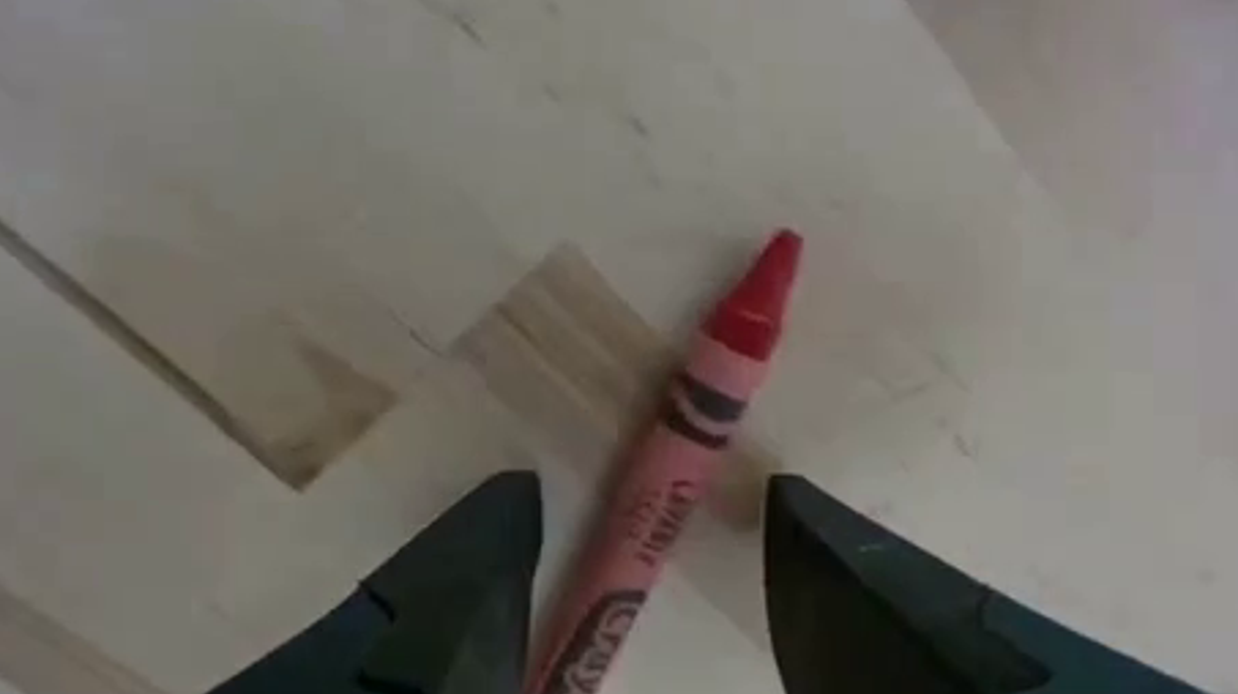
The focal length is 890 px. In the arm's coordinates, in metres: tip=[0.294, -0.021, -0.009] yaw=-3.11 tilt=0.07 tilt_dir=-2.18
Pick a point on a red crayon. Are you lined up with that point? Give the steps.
Red crayon: at (659, 490)
Spot straight below the gripper: (661, 525)
Error right in the picture ≈ -0.002 m
Error up in the picture ≈ 0.007 m
Picture right, in the arm's axes = (cos(yaw), sin(yaw)) = (cos(-3.11), sin(-3.11)) = (-1.000, -0.032)
Picture up, in the arm's axes = (-sin(yaw), cos(yaw)) = (0.032, -1.000)
Move = error right · picture right + error up · picture up = -0.002 · (-1.000, -0.032) + 0.007 · (0.032, -1.000) = (0.002, -0.007) m
New position = tip + move = (0.294, -0.021) + (0.002, -0.007) = (0.296, -0.028) m
Length of the move = √(0.002² + (-0.007)²) = 0.007 m
Lined up (within 0.02 m)? 0.007 < 0.02, so yes
